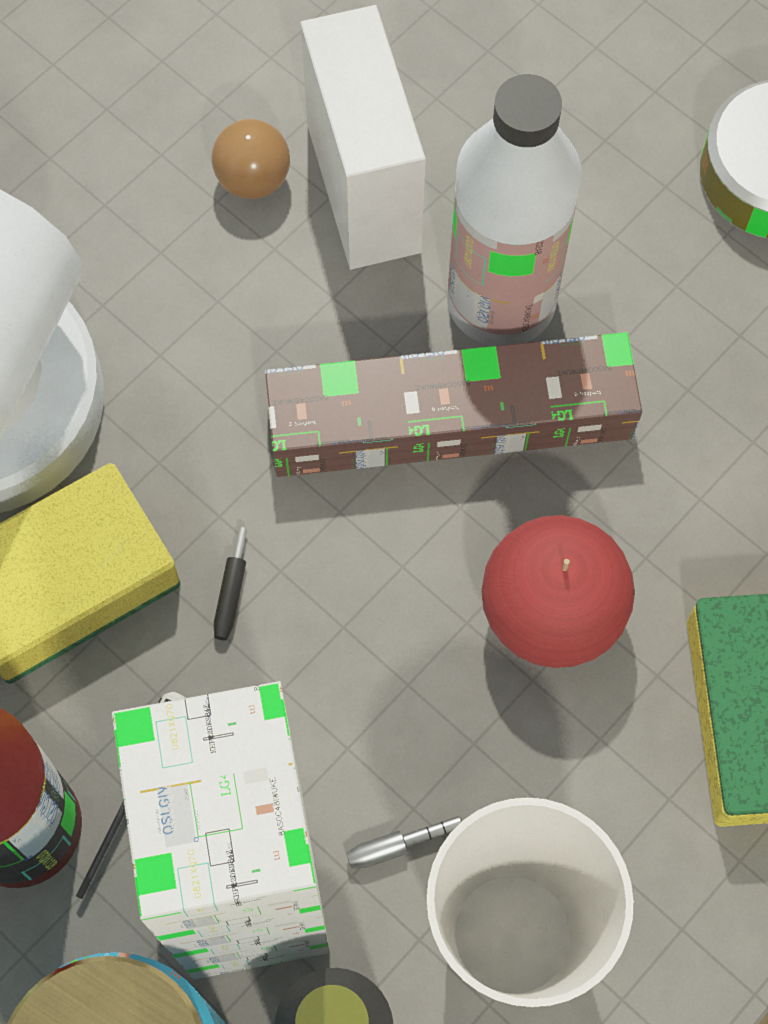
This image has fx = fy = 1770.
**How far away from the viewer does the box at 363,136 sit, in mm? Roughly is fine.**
It's roughly 883 mm from the lens.

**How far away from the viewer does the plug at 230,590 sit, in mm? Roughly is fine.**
It's roughly 888 mm from the lens.

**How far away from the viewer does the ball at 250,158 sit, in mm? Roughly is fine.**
It's roughly 943 mm from the lens.

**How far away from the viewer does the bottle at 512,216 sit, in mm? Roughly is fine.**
It's roughly 825 mm from the lens.

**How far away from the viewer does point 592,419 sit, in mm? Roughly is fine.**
It's roughly 897 mm from the lens.

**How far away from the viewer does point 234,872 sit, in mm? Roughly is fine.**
It's roughly 651 mm from the lens.

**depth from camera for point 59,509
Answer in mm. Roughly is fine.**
The depth is 877 mm.

